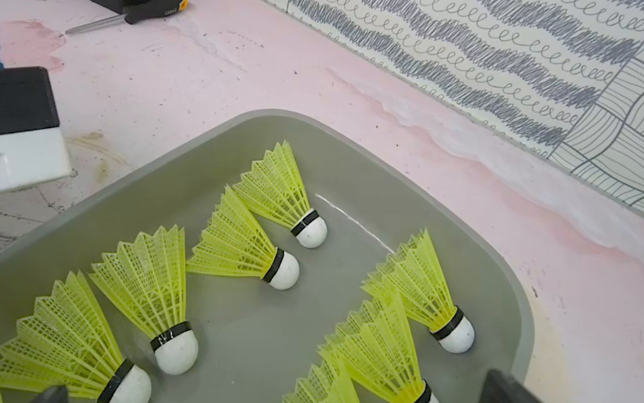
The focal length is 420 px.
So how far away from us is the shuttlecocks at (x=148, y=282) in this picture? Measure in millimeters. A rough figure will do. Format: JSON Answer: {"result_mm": 253}
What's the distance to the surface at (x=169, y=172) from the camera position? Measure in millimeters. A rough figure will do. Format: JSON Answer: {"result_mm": 297}
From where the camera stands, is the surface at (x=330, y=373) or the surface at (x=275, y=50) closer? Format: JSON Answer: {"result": "surface at (x=330, y=373)"}
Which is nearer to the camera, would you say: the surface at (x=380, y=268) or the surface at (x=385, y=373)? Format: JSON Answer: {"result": "surface at (x=385, y=373)"}
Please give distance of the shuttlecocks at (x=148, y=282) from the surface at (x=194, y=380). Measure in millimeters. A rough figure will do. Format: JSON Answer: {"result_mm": 66}
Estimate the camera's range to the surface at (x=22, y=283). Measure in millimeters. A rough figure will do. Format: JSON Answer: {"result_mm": 234}
